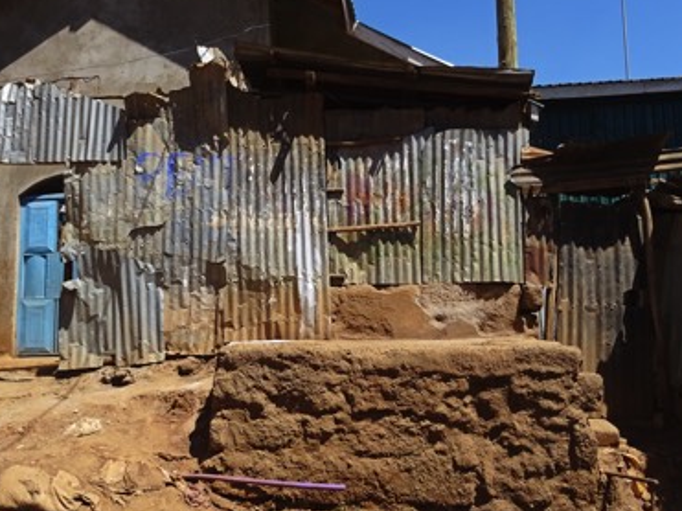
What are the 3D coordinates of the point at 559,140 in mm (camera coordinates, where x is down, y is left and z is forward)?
(-1982, -3751, 12047)

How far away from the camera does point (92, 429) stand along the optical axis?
211 inches

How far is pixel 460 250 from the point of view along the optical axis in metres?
6.73

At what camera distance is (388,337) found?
6.72 meters

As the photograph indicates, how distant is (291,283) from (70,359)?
2.24 meters

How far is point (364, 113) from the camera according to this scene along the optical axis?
22.6 ft

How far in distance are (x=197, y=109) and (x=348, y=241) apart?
1.98 m

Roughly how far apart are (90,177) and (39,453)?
9.51 ft

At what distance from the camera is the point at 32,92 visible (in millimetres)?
7016

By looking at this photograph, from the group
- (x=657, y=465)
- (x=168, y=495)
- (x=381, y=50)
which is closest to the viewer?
(x=168, y=495)

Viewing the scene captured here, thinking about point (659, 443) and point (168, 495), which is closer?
point (168, 495)

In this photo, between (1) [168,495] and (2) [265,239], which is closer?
(1) [168,495]

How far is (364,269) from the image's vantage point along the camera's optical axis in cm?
680

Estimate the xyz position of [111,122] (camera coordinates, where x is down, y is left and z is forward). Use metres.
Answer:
(-1.34, 2.31, 6.89)

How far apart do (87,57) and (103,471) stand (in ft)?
20.9

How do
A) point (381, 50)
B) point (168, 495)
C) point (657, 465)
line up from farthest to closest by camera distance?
point (381, 50) > point (657, 465) > point (168, 495)

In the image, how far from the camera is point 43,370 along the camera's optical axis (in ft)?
22.4

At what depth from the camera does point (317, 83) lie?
674 centimetres

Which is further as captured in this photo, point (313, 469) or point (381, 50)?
point (381, 50)

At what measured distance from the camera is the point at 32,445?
5.08 m

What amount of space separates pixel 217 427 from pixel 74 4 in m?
6.99

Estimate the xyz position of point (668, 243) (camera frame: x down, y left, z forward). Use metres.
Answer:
(-0.12, -3.07, 6.67)

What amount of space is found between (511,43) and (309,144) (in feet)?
11.3
